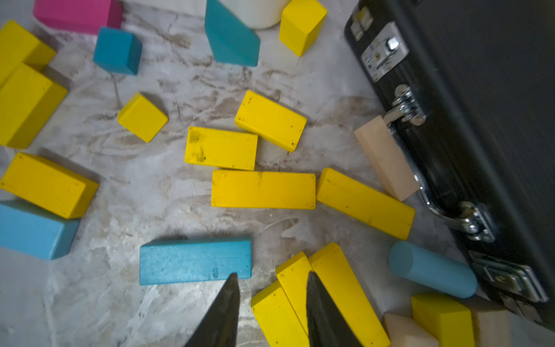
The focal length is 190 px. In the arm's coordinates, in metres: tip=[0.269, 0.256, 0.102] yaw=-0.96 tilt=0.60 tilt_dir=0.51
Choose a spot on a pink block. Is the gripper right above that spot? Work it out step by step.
Pink block: at (79, 16)
Spot straight below the gripper: (268, 244)
Gap right in the picture ~ -0.166 m
Gap up in the picture ~ 0.185 m
Picture right, in the arm's axes = (cos(yaw), sin(yaw)) = (cos(-0.96), sin(-0.96)) = (0.574, -0.819)
Picture up, in the arm's axes = (-sin(yaw), cos(yaw)) = (0.819, 0.574)
Move = gap right * picture right + gap up * picture up = -0.166 * (0.574, -0.819) + 0.185 * (0.819, 0.574) = (0.056, 0.242) m
New position = tip + move = (0.269, 0.256) + (0.056, 0.242) = (0.325, 0.498) m
Distance to move = sqrt(0.056**2 + 0.242**2) = 0.248 m
Lined up (within 0.02 m)? 0.248 >= 0.02, so no
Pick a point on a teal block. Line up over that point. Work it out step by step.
Teal block: at (234, 41)
Spot straight below the gripper: (268, 244)
Gap right in the picture ~ -0.032 m
Gap up in the picture ~ 0.167 m
Picture right, in the arm's axes = (cos(yaw), sin(yaw)) = (cos(-0.96), sin(-0.96)) = (0.574, -0.819)
Picture up, in the arm's axes = (-sin(yaw), cos(yaw)) = (0.819, 0.574)
Move = gap right * picture right + gap up * picture up = -0.032 * (0.574, -0.819) + 0.167 * (0.819, 0.574) = (0.118, 0.122) m
New position = tip + move = (0.269, 0.256) + (0.118, 0.122) = (0.387, 0.378) m
Distance to move = sqrt(0.118**2 + 0.122**2) = 0.170 m
Lined up before moving (within 0.02 m)? 0.170 >= 0.02, so no
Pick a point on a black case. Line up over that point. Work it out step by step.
Black case: at (477, 70)
Spot straight below the gripper: (268, 244)
Gap right in the picture ~ 0.150 m
Gap up in the picture ~ 0.127 m
Picture right, in the arm's axes = (cos(yaw), sin(yaw)) = (cos(-0.96), sin(-0.96)) = (0.574, -0.819)
Picture up, in the arm's axes = (-sin(yaw), cos(yaw)) = (0.819, 0.574)
Move = gap right * picture right + gap up * picture up = 0.150 * (0.574, -0.819) + 0.127 * (0.819, 0.574) = (0.190, -0.050) m
New position = tip + move = (0.269, 0.256) + (0.190, -0.050) = (0.459, 0.206) m
Distance to move = sqrt(0.190**2 + (-0.050)**2) = 0.196 m
Lined up before moving (within 0.02 m)? 0.196 >= 0.02, so no
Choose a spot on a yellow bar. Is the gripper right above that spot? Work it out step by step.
Yellow bar: at (249, 189)
Spot straight below the gripper: (268, 244)
Gap right in the picture ~ -0.018 m
Gap up in the picture ~ 0.046 m
Picture right, in the arm's axes = (cos(yaw), sin(yaw)) = (cos(-0.96), sin(-0.96)) = (0.574, -0.819)
Picture up, in the arm's axes = (-sin(yaw), cos(yaw)) = (0.819, 0.574)
Move = gap right * picture right + gap up * picture up = -0.018 * (0.574, -0.819) + 0.046 * (0.819, 0.574) = (0.027, 0.041) m
New position = tip + move = (0.269, 0.256) + (0.027, 0.041) = (0.296, 0.297) m
Distance to move = sqrt(0.027**2 + 0.041**2) = 0.049 m
Lined up (within 0.02 m)? 0.049 >= 0.02, so no
